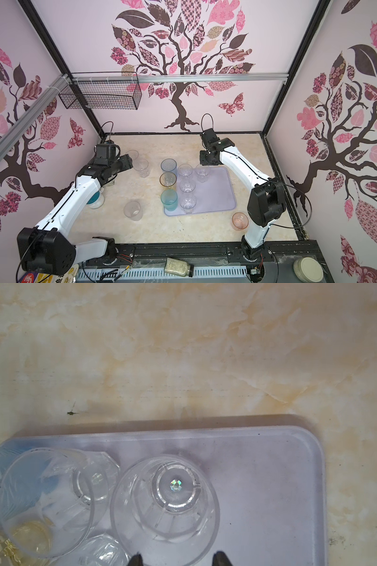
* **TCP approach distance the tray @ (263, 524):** 115 millimetres
